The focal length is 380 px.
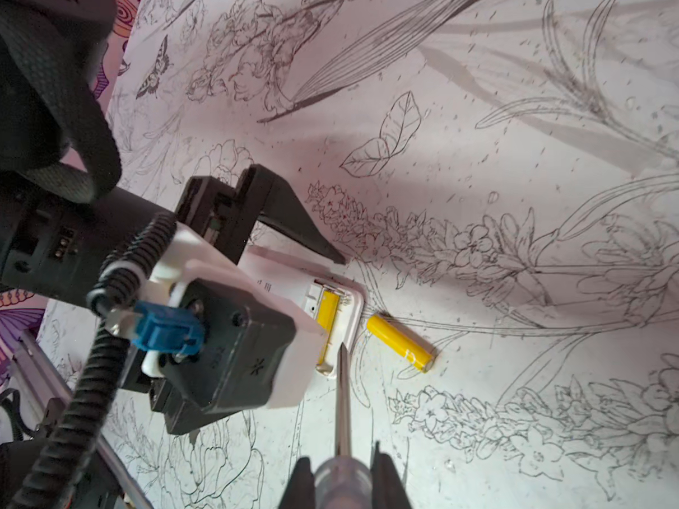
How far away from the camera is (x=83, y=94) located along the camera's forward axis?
117 millimetres

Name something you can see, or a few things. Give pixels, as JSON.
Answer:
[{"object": "screwdriver", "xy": [342, 400]}]

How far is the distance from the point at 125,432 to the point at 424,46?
0.418 m

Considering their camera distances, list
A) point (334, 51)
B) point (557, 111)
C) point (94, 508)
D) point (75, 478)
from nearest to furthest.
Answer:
point (75, 478)
point (557, 111)
point (334, 51)
point (94, 508)

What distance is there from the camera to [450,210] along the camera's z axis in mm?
217

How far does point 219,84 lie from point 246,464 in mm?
341

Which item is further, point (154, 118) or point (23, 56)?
point (154, 118)

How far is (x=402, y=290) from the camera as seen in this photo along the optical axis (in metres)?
0.225

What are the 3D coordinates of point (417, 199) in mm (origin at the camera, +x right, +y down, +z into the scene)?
(47, -31, 231)

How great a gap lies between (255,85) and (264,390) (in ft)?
1.022

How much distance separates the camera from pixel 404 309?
0.222 metres

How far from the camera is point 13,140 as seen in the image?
0.128m

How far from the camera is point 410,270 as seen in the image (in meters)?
0.224

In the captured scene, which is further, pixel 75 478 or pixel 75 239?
pixel 75 239

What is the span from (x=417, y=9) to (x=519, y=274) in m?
0.186

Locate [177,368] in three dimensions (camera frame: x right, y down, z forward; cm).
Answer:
(-5.0, 3.3, 11.7)

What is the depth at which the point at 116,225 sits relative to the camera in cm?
16.7

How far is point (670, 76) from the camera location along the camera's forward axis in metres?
0.168
